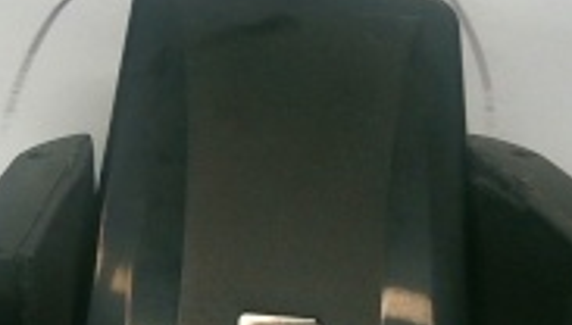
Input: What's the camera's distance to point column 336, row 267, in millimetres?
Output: approx. 79 mm
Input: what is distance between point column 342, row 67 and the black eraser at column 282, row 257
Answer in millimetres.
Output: approx. 28 mm
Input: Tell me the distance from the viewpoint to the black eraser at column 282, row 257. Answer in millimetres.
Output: approx. 79 mm
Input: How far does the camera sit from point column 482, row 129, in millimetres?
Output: approx. 137 mm
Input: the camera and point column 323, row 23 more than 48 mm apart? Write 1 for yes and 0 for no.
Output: 1
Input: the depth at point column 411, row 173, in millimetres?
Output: approx. 85 mm
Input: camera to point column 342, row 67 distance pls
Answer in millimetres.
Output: approx. 91 mm
